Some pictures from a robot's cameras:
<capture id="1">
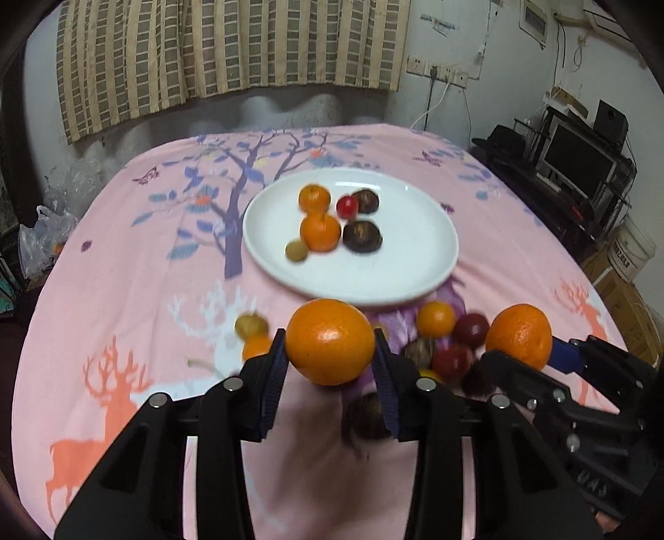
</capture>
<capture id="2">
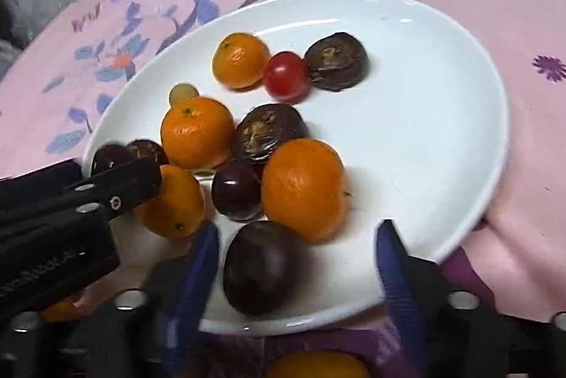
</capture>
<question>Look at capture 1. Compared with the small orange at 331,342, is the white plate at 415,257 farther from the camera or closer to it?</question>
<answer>farther</answer>
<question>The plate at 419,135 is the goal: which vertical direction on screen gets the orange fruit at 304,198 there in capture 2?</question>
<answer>up</answer>
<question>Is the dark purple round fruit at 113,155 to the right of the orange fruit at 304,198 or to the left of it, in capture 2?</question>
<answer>left</answer>
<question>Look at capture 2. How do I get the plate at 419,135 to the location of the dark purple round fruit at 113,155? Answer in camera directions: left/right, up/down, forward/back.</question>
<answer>left 6.5 inches / down 0.4 inches / back 0.7 inches</answer>
